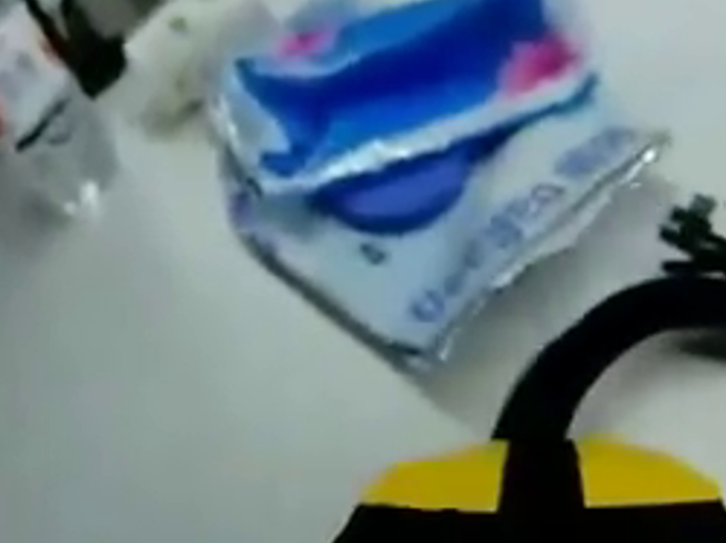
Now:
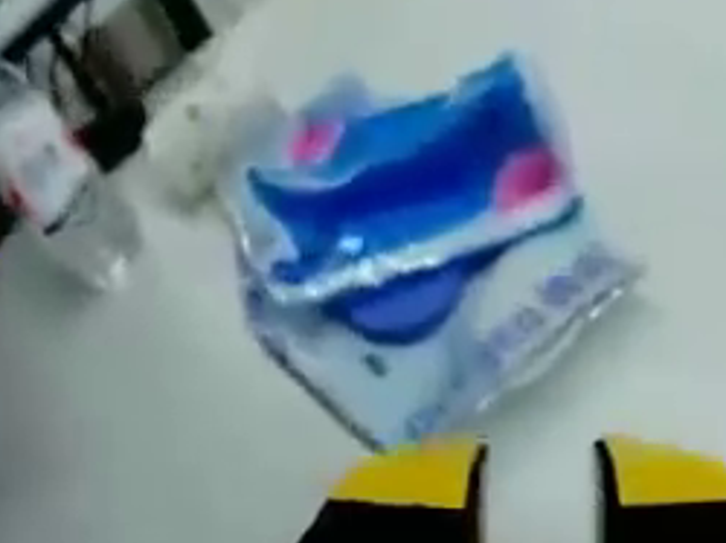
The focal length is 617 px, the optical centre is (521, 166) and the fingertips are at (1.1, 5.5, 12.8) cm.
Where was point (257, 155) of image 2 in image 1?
[247, 52]
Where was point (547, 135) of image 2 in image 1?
[558, 18]
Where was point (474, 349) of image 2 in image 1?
[487, 226]
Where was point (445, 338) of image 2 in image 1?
[452, 220]
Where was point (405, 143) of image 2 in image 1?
[405, 31]
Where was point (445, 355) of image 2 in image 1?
[453, 237]
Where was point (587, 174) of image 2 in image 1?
[602, 55]
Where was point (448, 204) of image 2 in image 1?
[453, 89]
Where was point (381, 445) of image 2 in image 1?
[381, 339]
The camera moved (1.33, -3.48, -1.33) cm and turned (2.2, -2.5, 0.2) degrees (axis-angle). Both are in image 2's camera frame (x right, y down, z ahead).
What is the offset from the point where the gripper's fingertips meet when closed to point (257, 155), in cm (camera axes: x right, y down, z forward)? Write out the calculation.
In image 1: (247, 52)
Lens distortion: too large to triangulate
Depth by eye ≈ 30.6 cm
Right of the camera ≈ -14.0 cm
Down from the camera ≈ -0.6 cm
From the fingertips = (right, down, depth) - fingertips = (-14.0, -0.6, 30.6) - (1.1, 5.5, 12.8) = (-15.1, -6.1, 17.8) cm
If I closed now, would that point be between the fingertips? no
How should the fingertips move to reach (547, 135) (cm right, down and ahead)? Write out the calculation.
In image 1: (558, 18)
Lens distortion: small
Corrected for the turn = (558, 18) rotated by (-2.2, 2.5, -0.2) degrees = (584, 42)
Parallax in y = 42 - 135 = -93 px
Pixels from centre = 42 - 166 = -124 px
Depth = (focal length · move down - pixels from centre · move ahead) / parallax = (617 · (-3.48) - (-124) · (-1.33)) / (-93) = (-2147.16 - 164.92) / (-93) = -2312.08 / (-93) = 24.9 cm
Right of the camera = (x - centre x) · depth / focal length = (547 - 521) · 24.9 / 617 = 1.0 cm
Down from the camera = (y - centre y) · depth / focal length = (135 - 166) · 24.9 / 617 = -1.3 cm
From the fingertips = (right, down, depth) - fingertips = (1.0, -1.3, 24.9) - (1.1, 5.5, 12.8) = (-0.1, -6.8, 12.1) cm
If I closed now, would that point be between the fingertips? no
